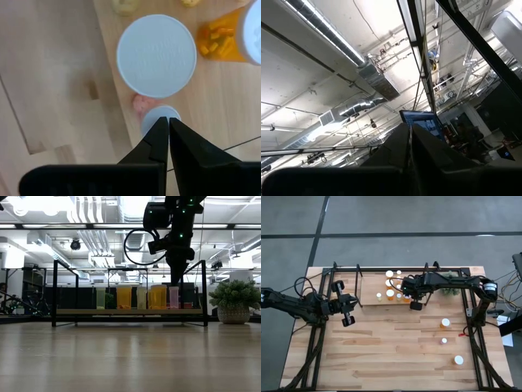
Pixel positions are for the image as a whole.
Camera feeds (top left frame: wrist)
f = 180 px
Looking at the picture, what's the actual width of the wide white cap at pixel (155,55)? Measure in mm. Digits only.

44

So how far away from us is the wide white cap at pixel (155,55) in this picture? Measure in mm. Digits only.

92

